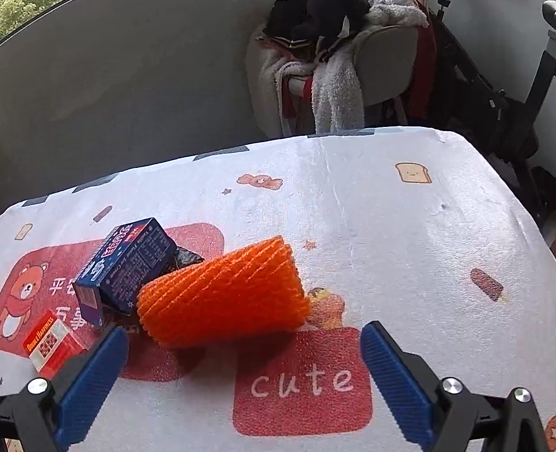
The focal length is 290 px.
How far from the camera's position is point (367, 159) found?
0.35 m

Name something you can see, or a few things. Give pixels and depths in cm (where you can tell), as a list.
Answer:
- red carton (54,344): 19.0 cm
- table cover (434,250): 23.6 cm
- blue carton (125,271): 21.0 cm
- orange net sleeve (221,297)

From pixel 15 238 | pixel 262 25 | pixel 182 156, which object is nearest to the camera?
pixel 15 238

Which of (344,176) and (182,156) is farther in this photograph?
(182,156)

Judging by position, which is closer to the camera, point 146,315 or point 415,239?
point 146,315

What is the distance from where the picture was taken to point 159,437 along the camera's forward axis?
15.2 centimetres

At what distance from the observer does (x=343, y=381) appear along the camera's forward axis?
0.17 meters

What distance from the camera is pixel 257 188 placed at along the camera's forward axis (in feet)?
1.12

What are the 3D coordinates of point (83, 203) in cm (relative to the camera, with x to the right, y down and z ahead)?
(-32.6, -4.3, 41.1)

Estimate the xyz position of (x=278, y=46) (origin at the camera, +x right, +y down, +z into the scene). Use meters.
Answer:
(0.020, -0.625, 0.874)

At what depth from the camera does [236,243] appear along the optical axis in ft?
0.92

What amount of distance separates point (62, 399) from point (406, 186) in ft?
1.10

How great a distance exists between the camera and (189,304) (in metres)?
0.17

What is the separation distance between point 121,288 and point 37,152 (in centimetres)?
107.3

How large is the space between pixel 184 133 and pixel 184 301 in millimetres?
1092

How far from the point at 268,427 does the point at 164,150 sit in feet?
3.83

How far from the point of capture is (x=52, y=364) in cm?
17.5

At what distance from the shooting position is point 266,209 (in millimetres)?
311
